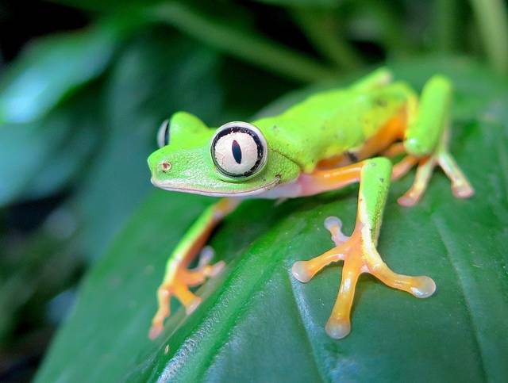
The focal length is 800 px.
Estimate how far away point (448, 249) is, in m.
0.09
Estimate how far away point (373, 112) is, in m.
0.11
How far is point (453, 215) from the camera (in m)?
0.10
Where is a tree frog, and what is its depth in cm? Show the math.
Position in the image: (310, 170)
Endpoints: (170, 256), (448, 135)
Size in the image = sqrt((448 - 170)**2 + (256 - 135)**2) = 303 px
True size ~ 3.9 cm
Depth = focal length * true size / size in the image = 800 * 3.9 / 303 = 10.3 cm
